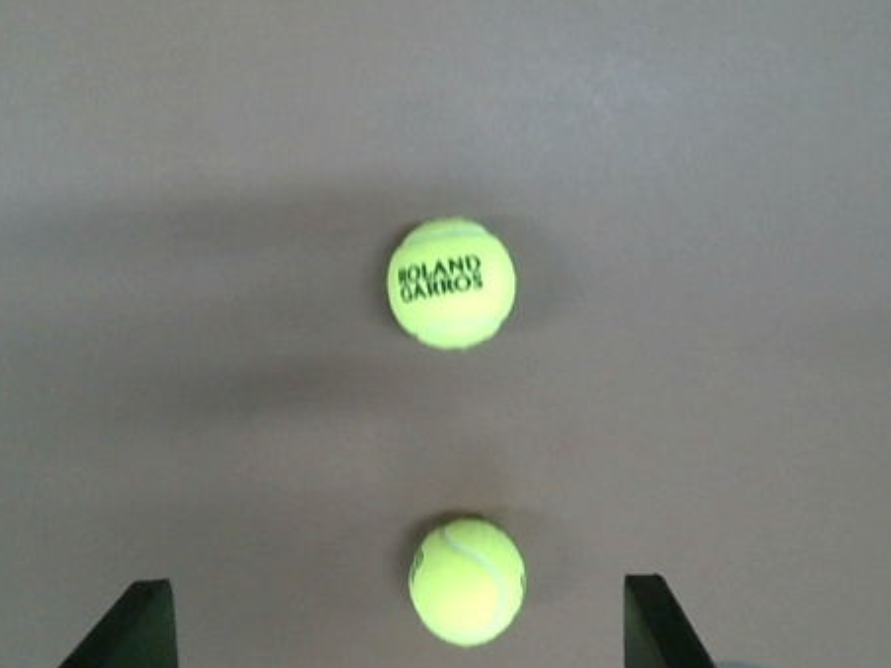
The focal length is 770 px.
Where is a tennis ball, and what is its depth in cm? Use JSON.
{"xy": [470, 566], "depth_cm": 42.2}
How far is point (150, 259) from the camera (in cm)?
43.5
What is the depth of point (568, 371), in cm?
45.1
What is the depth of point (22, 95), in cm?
41.6
